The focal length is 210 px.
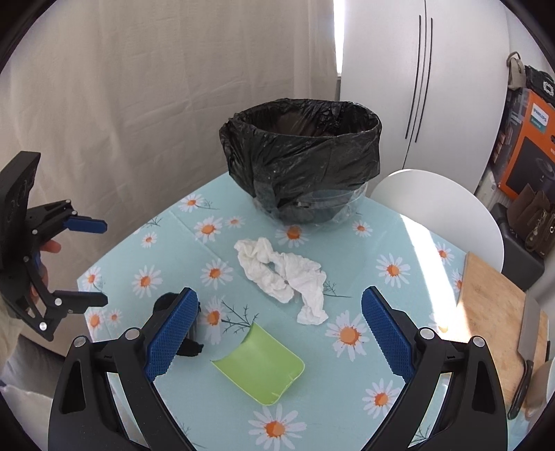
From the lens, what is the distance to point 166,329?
0.075 m

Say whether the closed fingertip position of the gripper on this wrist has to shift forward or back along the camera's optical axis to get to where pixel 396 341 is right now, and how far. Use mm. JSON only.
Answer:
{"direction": "back", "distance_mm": 61}

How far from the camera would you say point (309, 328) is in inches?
10.16

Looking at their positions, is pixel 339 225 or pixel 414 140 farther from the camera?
pixel 414 140

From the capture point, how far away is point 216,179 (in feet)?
1.694

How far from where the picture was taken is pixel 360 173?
0.268 m

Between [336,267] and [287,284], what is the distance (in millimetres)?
86

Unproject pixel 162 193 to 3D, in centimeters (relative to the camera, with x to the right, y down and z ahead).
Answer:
(-37.5, -12.4, 62.4)

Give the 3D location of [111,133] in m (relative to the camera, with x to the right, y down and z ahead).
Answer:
(-0.441, -0.260, 0.397)

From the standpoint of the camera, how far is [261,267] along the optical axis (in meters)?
0.311

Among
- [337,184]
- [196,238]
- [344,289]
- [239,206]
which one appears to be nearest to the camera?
[337,184]

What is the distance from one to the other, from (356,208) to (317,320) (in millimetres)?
235

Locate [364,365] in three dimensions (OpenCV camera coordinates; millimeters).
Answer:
(111, 170, 214)

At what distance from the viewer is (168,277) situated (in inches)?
12.57

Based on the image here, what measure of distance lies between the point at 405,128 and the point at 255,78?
87.7cm

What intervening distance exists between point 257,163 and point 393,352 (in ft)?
0.891

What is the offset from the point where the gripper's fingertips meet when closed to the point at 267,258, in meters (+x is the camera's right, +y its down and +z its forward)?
(-0.014, 0.004, 0.186)

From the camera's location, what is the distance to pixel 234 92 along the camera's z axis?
63.1cm

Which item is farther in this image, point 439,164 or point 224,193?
point 439,164

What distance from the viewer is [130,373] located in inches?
1.76

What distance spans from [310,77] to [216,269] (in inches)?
39.65

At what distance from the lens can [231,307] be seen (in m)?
0.284

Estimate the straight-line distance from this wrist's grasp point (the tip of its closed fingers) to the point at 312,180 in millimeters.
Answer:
171

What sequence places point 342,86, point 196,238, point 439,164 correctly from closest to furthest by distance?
point 196,238
point 439,164
point 342,86

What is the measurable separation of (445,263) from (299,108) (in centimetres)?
42.7

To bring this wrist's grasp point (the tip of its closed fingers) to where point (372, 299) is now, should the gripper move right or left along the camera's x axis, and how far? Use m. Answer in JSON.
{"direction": "right", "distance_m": 0.048}

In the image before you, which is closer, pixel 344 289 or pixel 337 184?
pixel 337 184
